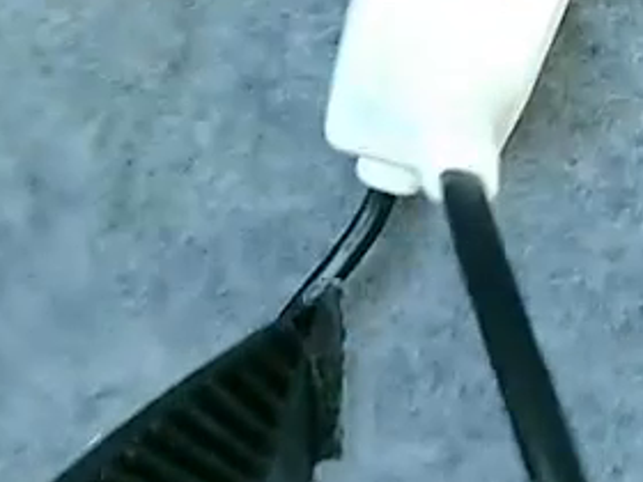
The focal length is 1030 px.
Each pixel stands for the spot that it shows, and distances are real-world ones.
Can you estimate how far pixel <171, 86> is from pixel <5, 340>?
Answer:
It comes to 6.7 centimetres.
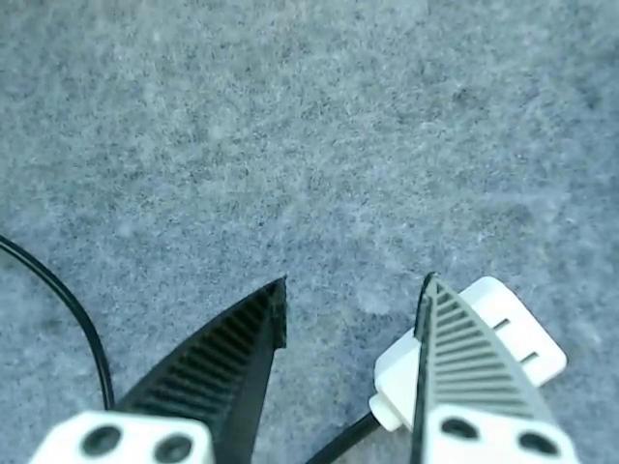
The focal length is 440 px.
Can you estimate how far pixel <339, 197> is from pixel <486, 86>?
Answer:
It comes to 5.9 centimetres.
